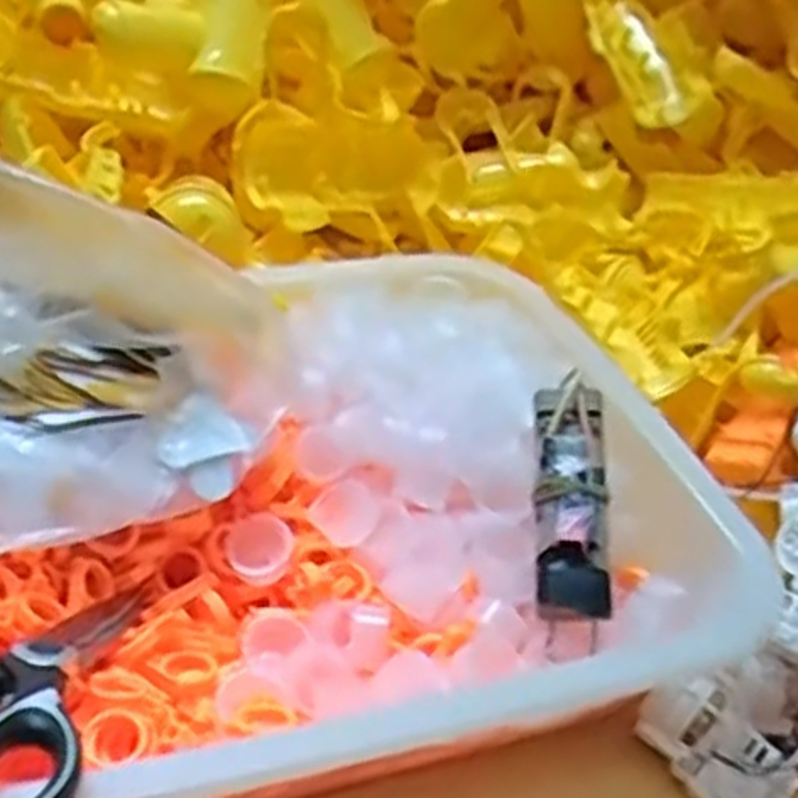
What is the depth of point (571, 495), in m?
0.466
